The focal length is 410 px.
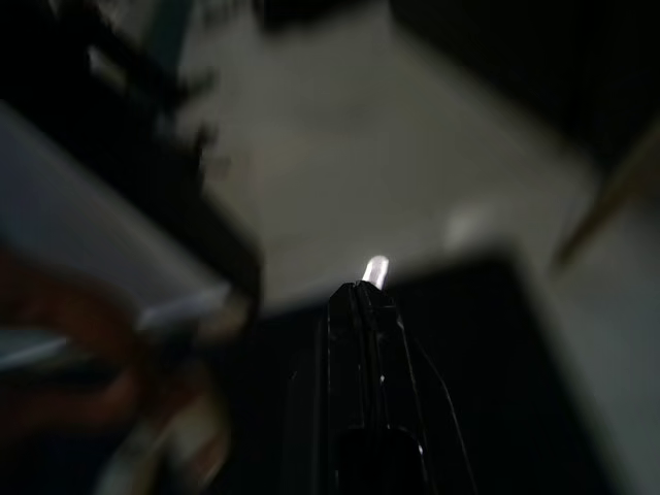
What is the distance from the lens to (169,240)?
0.886 m

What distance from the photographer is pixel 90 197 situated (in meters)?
0.852

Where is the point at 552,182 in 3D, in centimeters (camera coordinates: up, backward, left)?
(15.5, -94.9, -51.5)

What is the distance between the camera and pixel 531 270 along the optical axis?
2.798 feet

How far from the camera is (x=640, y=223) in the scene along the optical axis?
83.4cm

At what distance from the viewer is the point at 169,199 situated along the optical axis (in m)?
0.893

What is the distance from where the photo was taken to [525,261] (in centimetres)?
86.7

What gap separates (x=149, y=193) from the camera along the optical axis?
0.858m

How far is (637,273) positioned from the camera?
2.654 feet

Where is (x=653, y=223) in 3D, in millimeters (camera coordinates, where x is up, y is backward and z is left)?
(52, -827, -657)

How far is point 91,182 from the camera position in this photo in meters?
0.838

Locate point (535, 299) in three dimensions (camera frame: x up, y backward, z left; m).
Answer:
(-0.103, -0.824, -0.413)
